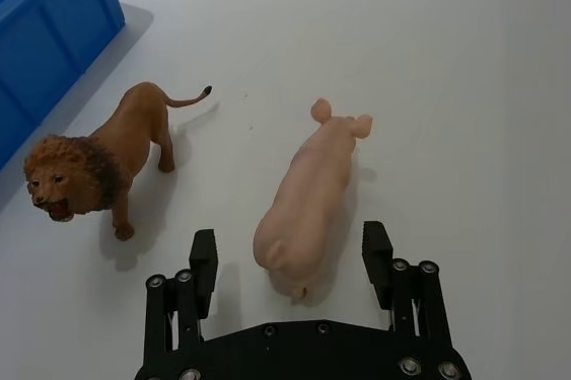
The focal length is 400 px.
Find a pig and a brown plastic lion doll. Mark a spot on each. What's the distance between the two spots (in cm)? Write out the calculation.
Pig: at (292, 233), depth: about 15.7 cm
Brown plastic lion doll: at (78, 174), depth: about 15.1 cm
Gap in the image plane: about 8.5 cm
Depth gap = 15.7 - 15.1 = 0.6 cm
Distance = sqrt(gap in the image plane^2 + depth gap^2) = sqrt(8.5^2 + 0.6^2) = 8.5 cm
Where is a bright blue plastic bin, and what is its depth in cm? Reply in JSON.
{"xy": [38, 7], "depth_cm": 21.7}
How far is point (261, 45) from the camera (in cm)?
29.0
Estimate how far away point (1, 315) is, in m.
0.178
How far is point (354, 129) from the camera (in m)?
0.197
